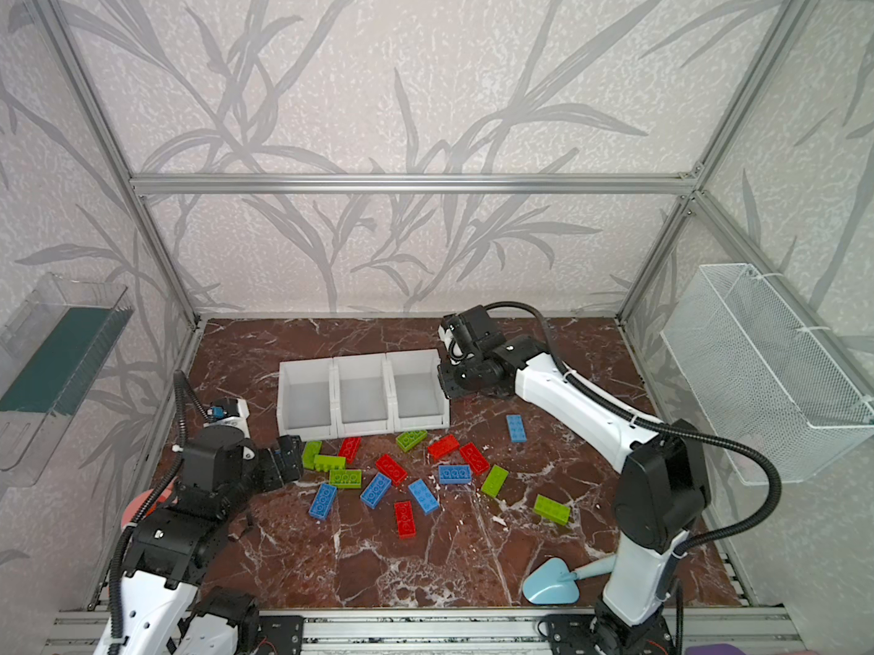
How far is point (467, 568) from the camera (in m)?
0.83
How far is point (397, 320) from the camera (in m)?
1.24
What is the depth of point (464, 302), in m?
1.25
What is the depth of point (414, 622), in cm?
78.0
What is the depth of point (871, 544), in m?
0.64
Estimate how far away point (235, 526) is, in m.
0.88
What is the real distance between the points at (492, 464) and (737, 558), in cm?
49.1
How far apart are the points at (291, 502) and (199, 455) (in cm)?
43.4
